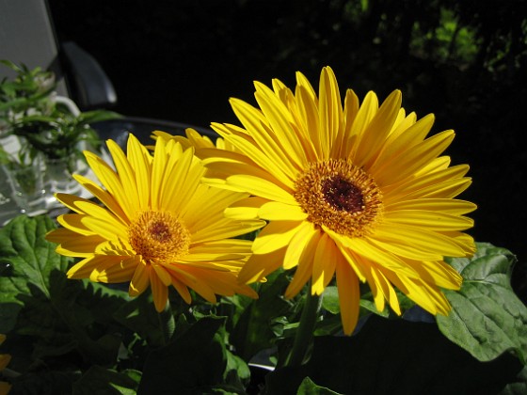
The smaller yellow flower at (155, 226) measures 69mm across.
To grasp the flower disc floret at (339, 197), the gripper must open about 31mm.
